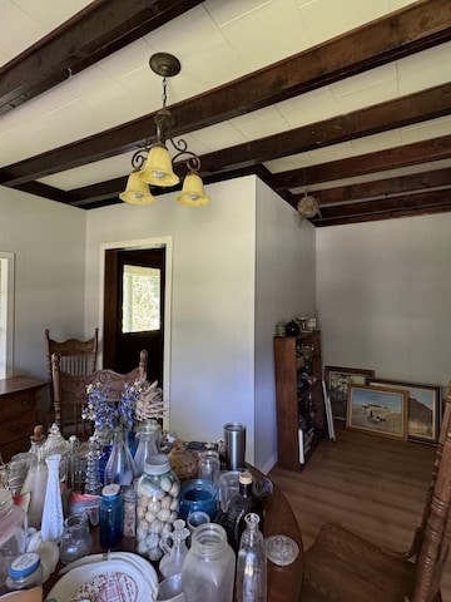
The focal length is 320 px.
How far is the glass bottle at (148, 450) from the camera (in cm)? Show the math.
Edges: (145, 421), (138, 476)
True span ≈ 21.2 cm
Span in the image = √((145 - 138)² + (476 - 421)²) = 55 px
Depth = focal length × true span / span in the image = 320 × 21.2 / 55 = 123.3 cm
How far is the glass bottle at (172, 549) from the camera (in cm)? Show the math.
Edges: (178, 519), (170, 577)
True span ≈ 16.3 cm
Span in the image = √((178 - 170)² + (577 - 519)²) = 59 px
Depth = focal length × true span / span in the image = 320 × 16.3 / 59 = 88.4 cm
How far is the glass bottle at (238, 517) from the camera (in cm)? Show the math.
Edges: (248, 471), (235, 554)
True span ≈ 28.9 cm
Span in the image = √((248 - 235)² + (554 - 471)²) = 84 px
Depth = focal length × true span / span in the image = 320 × 28.9 / 84 = 110.1 cm
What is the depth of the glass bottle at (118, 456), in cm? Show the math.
Edges: (122, 427), (117, 485)
True span ≈ 21.3 cm
Span in the image = √((122 - 117)² + (485 - 427)²) = 58 px
Depth = focal length × true span / span in the image = 320 × 21.3 / 58 = 117.5 cm
